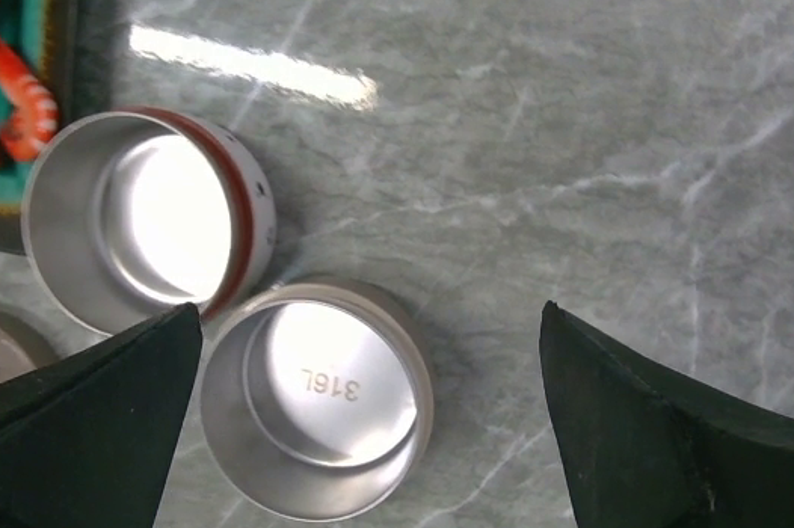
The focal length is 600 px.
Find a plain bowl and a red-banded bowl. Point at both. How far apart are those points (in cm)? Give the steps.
Plain bowl: at (317, 402), depth ≈ 32.8 cm
Red-banded bowl: at (142, 221), depth ≈ 33.5 cm
Gap across the image ≈ 14.2 cm
Depth gap = 33.5 − 32.8 = 0.7 cm
Distance = √(gap across the image² + depth gap²) = √(14.2² + 0.7²) = 14.2 cm
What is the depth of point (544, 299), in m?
0.308
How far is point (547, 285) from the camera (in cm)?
30.7
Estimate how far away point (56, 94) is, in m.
0.315
